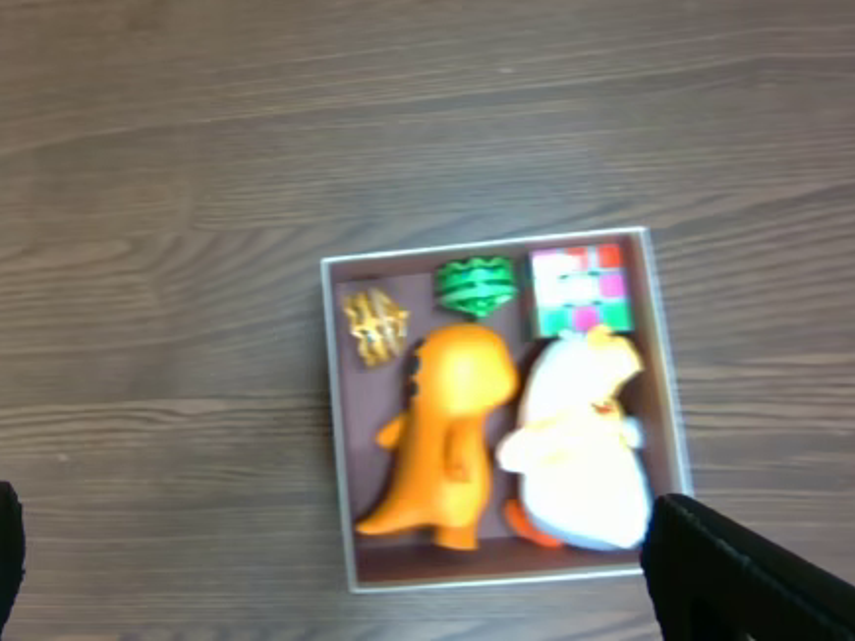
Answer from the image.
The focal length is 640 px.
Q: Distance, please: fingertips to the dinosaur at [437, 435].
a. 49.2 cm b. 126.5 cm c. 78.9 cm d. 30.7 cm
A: d
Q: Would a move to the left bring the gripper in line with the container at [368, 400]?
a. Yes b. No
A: b
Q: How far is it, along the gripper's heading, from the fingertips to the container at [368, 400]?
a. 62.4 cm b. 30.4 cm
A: b
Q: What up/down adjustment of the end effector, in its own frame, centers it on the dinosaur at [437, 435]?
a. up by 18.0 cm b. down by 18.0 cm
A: b
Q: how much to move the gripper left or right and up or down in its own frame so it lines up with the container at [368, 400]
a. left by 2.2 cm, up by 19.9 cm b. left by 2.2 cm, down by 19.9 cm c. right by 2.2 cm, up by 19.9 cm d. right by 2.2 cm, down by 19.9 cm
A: d
